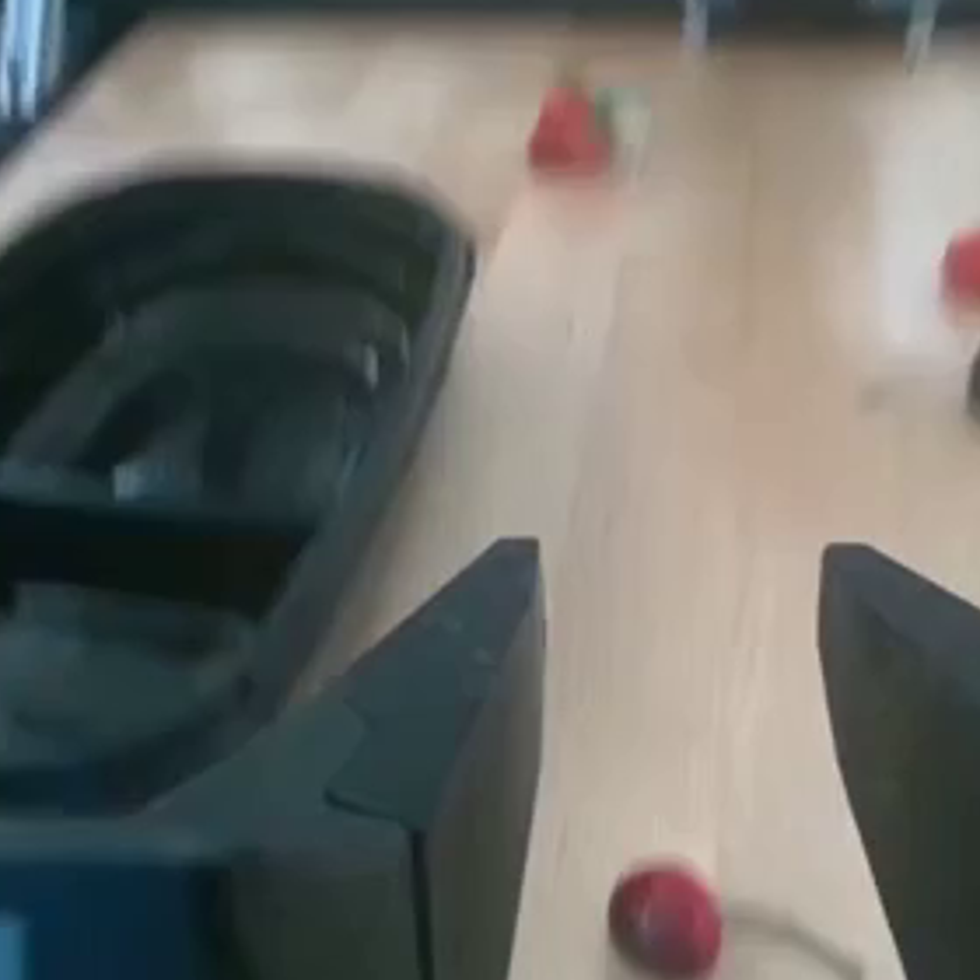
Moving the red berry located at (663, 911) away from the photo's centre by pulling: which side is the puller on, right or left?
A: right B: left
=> A
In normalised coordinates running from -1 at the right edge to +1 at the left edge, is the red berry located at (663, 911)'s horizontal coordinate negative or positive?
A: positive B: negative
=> B
